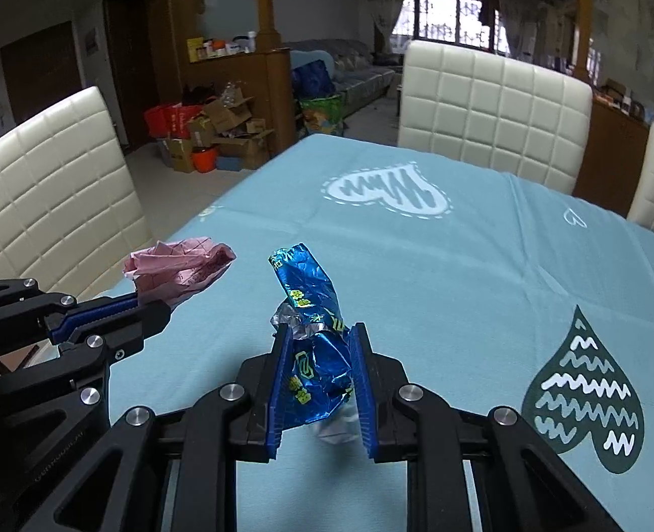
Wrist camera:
Compute the depth of pixel 567,157 in camera coordinates. Roughly 0.439 meters.
Quick one: how much further out is pixel 373,88 than pixel 268,434? Roughly 3.346 meters farther from the camera.
Pixel 317,172 vs pixel 142,146, which is nearer the lens? Pixel 317,172 is nearer.
Does pixel 105,63 appear closer to the camera than pixel 214,436 in this picture? no
